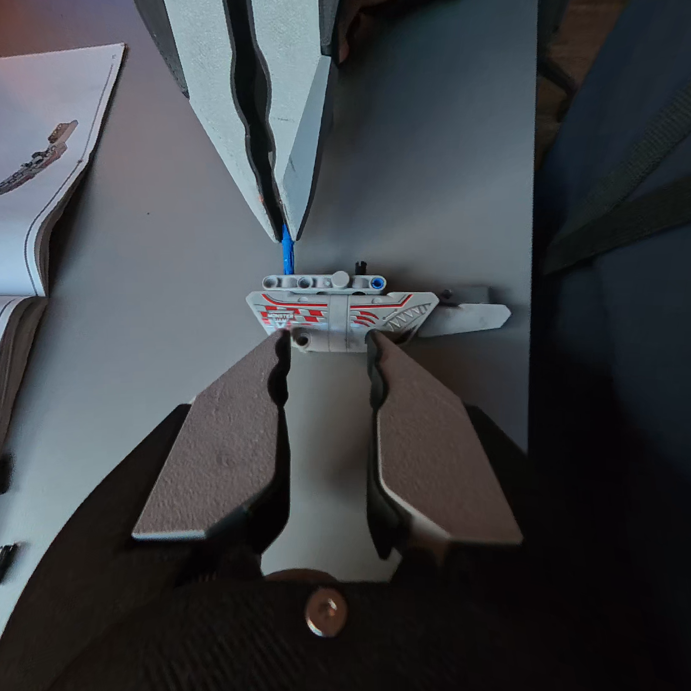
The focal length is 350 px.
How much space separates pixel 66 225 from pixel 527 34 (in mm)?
290

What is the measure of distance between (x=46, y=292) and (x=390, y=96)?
0.726ft

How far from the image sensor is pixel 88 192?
208mm

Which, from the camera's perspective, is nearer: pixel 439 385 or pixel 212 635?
pixel 212 635

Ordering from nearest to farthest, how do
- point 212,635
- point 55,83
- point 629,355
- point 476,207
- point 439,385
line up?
point 212,635 → point 439,385 → point 629,355 → point 476,207 → point 55,83

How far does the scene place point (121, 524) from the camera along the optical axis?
0.200ft

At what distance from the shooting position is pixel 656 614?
0.107 m

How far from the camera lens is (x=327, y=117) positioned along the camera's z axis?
0.475ft

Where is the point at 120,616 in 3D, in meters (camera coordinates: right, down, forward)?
(-0.034, 0.041, 0.048)

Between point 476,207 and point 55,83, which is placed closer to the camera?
point 476,207

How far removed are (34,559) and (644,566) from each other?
0.231m

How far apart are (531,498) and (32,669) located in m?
0.085

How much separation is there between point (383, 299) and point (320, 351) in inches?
1.44

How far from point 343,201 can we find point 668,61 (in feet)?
0.428

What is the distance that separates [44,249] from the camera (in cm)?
18.4

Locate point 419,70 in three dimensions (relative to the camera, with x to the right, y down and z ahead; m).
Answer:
(0.042, -0.160, 0.219)

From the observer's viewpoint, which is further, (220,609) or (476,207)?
(476,207)

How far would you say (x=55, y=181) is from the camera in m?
0.205

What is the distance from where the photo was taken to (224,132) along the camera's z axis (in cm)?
14.7

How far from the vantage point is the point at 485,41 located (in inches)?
8.78

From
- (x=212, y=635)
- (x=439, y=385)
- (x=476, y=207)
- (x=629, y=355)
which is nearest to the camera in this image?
(x=212, y=635)

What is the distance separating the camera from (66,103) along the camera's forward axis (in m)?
0.234

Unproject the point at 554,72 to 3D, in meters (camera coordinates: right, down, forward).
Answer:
(0.603, -0.789, 1.112)
